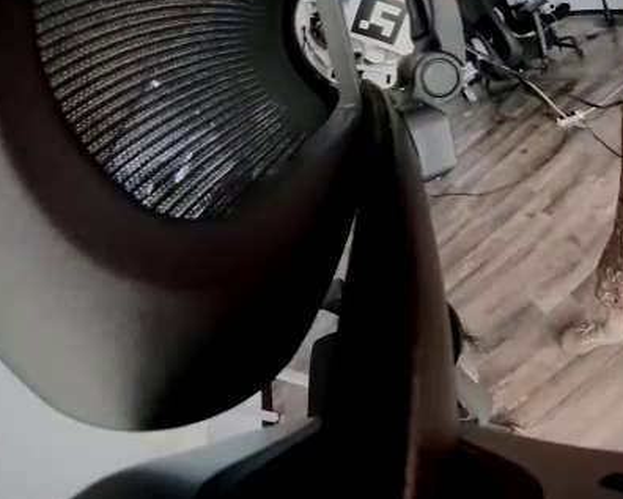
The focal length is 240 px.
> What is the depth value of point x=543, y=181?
93.0 cm
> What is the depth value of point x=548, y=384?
46.1 cm
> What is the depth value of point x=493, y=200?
113.7 cm
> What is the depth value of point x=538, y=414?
42.8 cm
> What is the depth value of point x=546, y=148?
102.1 cm
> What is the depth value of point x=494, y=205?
110.6 cm
